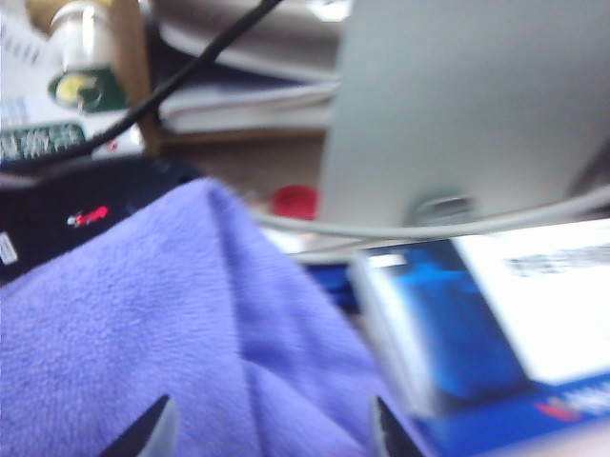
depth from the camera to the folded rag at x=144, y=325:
146 millimetres.
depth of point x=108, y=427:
132 millimetres.
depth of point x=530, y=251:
229 millimetres.
